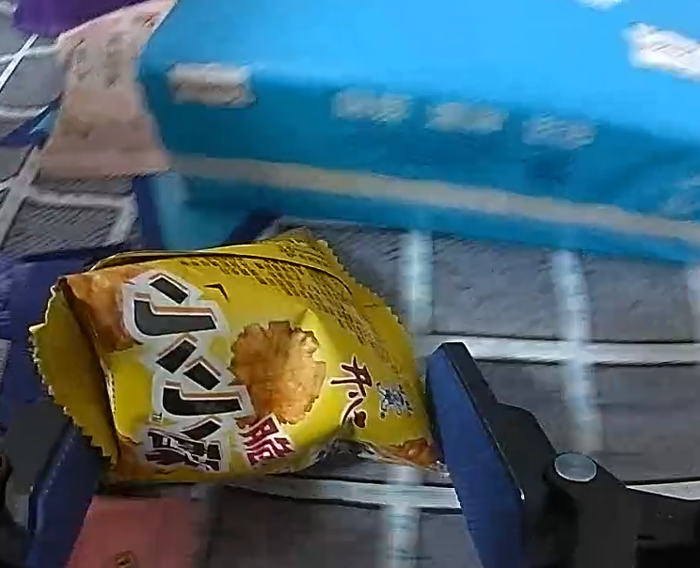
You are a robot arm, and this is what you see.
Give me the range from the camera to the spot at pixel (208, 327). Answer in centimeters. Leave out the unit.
9.3
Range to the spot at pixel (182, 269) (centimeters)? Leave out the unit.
9.3
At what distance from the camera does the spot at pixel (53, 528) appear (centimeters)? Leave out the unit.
7.1
